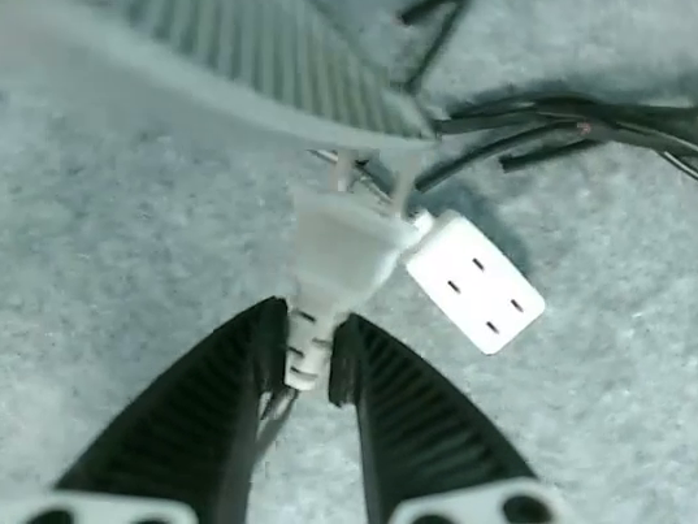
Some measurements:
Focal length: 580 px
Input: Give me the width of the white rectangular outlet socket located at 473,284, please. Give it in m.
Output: Approximately 0.030 meters.
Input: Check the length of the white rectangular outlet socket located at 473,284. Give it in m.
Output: 0.049 meters or so.
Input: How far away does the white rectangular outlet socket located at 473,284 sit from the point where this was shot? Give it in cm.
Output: Estimated at 20.8 centimeters.
